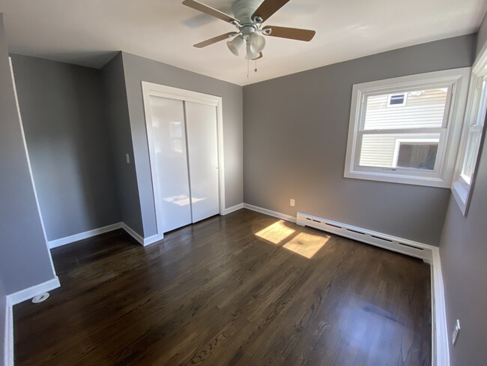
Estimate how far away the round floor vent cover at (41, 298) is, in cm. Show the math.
Edges: (31, 301), (49, 295)
Real size ≈ 17.2 cm
Size in pixels = sqrt((49 - 31)^2 + (301 - 295)^2) = 19 px
Focal length ≈ 200 px
Depth = focal length * real size / size in pixels = 200 * 17.2 / 19 = 181.1 cm
